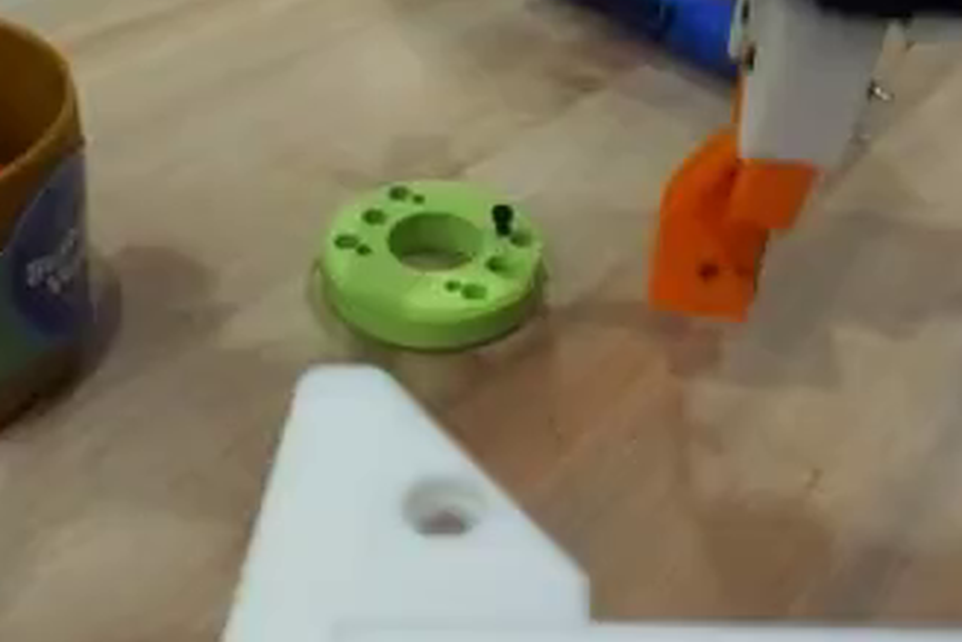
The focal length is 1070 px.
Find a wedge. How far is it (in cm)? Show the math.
Pixel: (711, 230)
Endpoints: (669, 182), (771, 234)
Apparent span = √((771 − 669)² + (234 − 182)²) = 114 px
Actual span ≈ 4.1 cm
Depth = focal length × actual span / apparent span = 1070 × 4.1 / 114 = 38.5 cm
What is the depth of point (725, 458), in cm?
38.1
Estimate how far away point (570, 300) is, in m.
0.439
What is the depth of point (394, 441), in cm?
11.8
